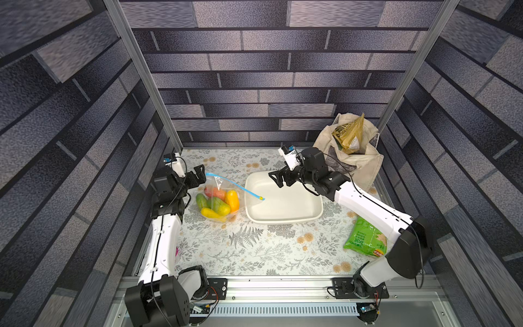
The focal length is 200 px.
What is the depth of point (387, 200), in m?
1.06
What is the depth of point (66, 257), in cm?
55.3
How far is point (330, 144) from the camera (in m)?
0.91
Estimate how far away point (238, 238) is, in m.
0.88
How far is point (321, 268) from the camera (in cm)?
80.4
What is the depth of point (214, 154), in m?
1.21
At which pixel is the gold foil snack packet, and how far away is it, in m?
(347, 135), 0.948 m
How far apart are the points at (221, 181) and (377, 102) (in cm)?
90.0
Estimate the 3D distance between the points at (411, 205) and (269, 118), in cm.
81.5
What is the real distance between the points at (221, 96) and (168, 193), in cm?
60.8
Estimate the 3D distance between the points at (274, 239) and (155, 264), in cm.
54.4
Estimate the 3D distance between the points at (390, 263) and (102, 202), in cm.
89.4
